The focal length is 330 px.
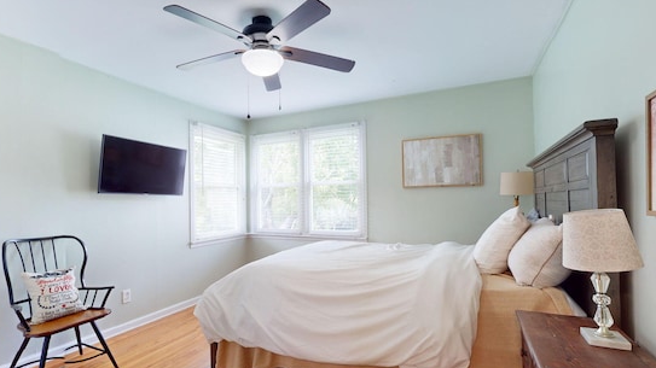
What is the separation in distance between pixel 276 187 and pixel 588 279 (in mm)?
3637

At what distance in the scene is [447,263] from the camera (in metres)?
2.03

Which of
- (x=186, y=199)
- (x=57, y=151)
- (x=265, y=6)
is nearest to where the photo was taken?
(x=265, y=6)

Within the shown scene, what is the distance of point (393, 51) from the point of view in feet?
9.28

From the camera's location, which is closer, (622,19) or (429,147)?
(622,19)

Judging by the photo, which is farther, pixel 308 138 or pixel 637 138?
pixel 308 138

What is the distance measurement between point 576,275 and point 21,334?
12.5 ft

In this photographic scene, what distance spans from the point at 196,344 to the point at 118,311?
907 millimetres

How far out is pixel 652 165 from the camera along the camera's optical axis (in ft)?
4.25

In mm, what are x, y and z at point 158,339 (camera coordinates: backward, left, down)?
(-2855, 1551, 1426)

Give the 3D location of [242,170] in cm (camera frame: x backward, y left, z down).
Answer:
(-472, 127, -19)

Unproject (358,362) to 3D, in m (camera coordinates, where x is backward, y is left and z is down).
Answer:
(-1.77, -0.16, 0.98)

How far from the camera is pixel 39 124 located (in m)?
2.54

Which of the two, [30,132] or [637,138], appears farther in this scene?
[30,132]

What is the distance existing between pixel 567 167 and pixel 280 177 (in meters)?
3.33

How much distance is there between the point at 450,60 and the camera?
3.06 m

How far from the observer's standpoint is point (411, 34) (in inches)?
101

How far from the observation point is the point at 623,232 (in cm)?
117

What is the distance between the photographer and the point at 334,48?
275 centimetres

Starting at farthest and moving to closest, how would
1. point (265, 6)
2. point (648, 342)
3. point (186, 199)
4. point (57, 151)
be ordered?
point (186, 199)
point (57, 151)
point (265, 6)
point (648, 342)

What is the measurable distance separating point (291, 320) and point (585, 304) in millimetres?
1550

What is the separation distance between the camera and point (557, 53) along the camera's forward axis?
101 inches

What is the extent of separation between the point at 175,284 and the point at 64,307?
4.64ft
